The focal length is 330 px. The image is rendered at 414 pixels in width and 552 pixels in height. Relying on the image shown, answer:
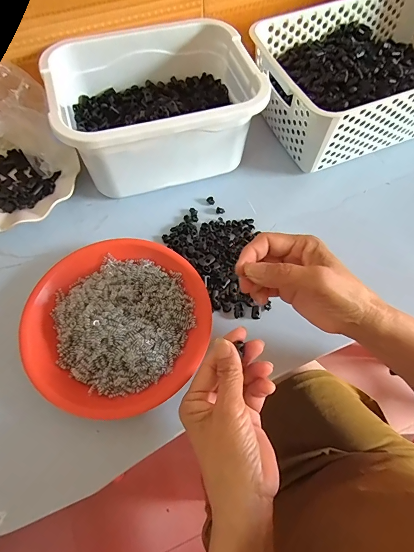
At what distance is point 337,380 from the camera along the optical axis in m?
0.50

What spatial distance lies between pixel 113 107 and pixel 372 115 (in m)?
0.34

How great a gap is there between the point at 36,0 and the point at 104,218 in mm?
254

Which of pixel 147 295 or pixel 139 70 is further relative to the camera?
pixel 139 70

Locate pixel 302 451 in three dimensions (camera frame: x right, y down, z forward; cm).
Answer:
(12.9, 23.7, 45.0)

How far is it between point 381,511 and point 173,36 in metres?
0.56

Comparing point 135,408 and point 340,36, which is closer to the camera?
point 135,408

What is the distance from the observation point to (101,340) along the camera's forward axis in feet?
1.11

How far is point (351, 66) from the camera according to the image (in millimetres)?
435

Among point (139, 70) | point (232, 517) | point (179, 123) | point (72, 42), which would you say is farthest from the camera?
point (139, 70)

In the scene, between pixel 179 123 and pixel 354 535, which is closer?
pixel 354 535

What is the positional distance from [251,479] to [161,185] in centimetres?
36.2

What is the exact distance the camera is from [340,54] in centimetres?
46.0

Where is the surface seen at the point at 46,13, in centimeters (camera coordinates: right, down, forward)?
(-19.0, -31.0, 39.5)

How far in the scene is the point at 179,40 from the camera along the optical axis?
1.471 feet

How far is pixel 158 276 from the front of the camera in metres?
0.39

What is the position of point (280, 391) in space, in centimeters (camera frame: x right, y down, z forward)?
(10.6, 16.6, 47.9)

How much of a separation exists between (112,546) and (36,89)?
0.97 m

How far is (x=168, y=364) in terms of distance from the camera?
0.35 meters

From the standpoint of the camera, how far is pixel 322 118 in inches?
15.07

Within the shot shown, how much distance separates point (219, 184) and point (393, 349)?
11.87 inches

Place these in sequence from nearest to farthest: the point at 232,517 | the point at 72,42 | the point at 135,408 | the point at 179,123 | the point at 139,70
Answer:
1. the point at 232,517
2. the point at 135,408
3. the point at 179,123
4. the point at 72,42
5. the point at 139,70

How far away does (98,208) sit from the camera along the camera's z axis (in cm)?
45.0
